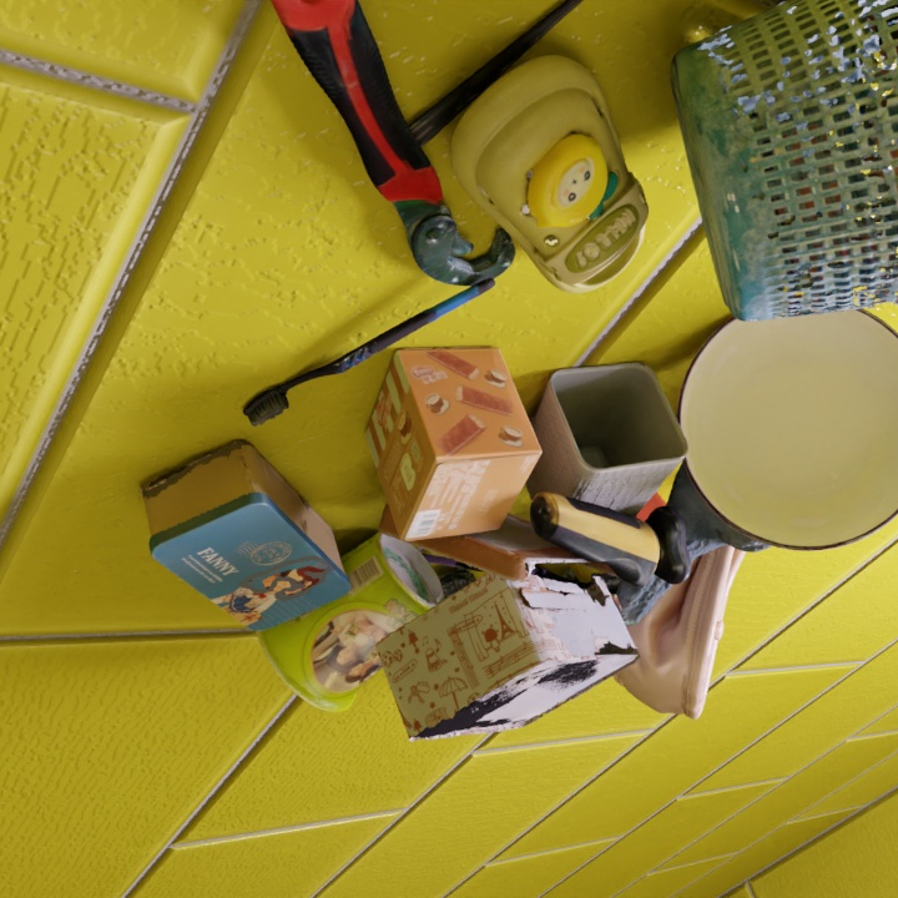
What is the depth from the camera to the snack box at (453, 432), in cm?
77.9
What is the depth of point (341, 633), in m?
0.876
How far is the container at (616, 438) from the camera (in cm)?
87.7
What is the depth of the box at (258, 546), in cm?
81.6
